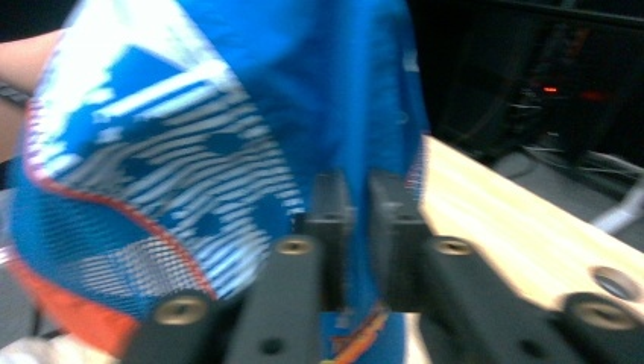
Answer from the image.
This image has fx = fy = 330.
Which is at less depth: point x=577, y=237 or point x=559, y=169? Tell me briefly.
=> The nearer one is point x=577, y=237.
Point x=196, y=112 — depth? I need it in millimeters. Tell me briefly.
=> The depth is 93 mm.
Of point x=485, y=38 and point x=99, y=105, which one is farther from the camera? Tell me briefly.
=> I think point x=485, y=38.
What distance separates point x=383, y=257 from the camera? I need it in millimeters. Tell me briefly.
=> 81 mm or so.
